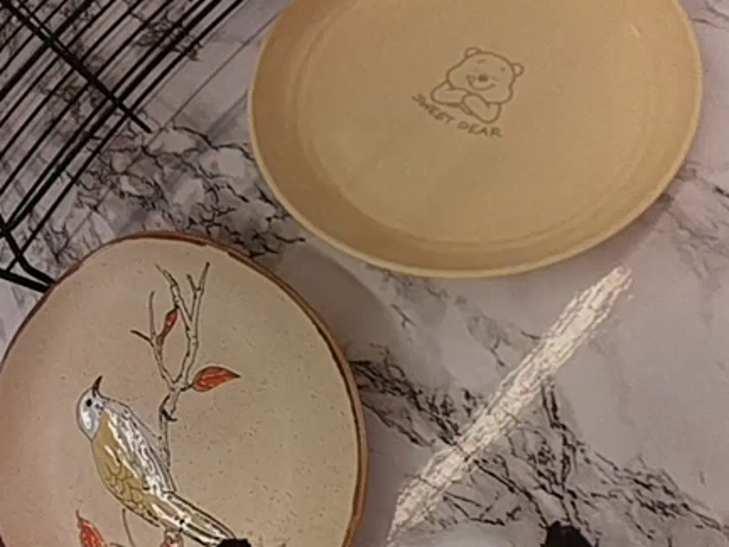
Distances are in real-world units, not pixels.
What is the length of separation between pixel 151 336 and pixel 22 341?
73 mm

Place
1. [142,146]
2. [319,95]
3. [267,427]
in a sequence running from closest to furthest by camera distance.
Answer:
[267,427]
[319,95]
[142,146]

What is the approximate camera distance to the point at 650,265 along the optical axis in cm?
21.0

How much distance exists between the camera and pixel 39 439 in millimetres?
249

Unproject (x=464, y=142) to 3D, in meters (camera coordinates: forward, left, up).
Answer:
(0.243, -0.043, 0.056)

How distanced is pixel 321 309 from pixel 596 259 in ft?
0.376

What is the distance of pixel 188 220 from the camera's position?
0.278m

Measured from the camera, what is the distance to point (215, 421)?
22.9cm

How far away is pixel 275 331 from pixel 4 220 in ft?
0.742

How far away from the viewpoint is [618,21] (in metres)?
0.232

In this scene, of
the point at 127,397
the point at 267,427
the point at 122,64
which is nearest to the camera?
the point at 267,427

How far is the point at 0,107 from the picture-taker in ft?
1.209

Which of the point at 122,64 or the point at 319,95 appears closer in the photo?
the point at 319,95

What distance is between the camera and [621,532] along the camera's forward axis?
18.3 cm

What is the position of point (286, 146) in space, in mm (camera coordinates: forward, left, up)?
(253, 35, 56)

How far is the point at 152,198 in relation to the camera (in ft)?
0.950

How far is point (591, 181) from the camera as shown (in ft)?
0.723

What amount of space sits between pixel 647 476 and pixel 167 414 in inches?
7.64

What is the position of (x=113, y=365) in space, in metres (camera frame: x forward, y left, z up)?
(0.252, 0.117, -0.043)

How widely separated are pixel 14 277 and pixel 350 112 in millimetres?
198

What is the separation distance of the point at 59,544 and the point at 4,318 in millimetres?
140

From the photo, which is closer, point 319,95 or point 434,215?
point 434,215
